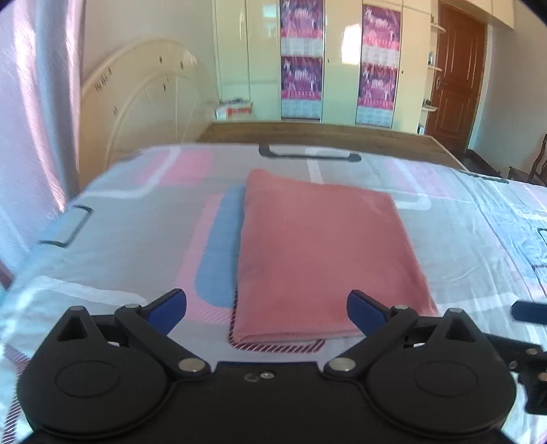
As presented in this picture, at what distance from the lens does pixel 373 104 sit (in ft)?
7.165

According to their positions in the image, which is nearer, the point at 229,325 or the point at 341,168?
the point at 229,325

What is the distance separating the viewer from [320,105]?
7.383ft

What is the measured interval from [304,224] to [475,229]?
0.367 metres

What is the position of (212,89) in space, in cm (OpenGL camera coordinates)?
(-49.0, 124.8, -193.9)

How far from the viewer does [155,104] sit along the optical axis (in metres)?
1.063

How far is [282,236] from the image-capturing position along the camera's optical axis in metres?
0.330

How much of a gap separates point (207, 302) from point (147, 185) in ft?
1.020

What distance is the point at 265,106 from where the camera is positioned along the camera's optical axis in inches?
90.56

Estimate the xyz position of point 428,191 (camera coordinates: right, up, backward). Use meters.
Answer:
(0.356, 0.088, -0.479)

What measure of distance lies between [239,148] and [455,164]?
1.654 m

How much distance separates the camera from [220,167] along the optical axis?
53.8 cm

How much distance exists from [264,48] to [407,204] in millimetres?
2240

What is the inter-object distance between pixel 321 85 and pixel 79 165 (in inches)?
87.38

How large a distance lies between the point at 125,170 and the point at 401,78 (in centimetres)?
261.8

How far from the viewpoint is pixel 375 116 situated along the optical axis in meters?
2.262

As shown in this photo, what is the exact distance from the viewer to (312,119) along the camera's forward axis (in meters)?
2.354

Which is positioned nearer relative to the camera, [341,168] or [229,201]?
[229,201]

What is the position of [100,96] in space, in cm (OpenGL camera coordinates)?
(-60.5, 48.6, -66.7)

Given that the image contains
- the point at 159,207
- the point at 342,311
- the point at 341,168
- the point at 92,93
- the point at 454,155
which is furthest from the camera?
the point at 454,155

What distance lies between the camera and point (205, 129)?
73.26 inches

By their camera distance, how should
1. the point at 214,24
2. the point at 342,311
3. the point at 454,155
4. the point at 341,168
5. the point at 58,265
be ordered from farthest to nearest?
the point at 454,155
the point at 214,24
the point at 341,168
the point at 58,265
the point at 342,311

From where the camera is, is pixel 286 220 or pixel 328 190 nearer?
pixel 286 220
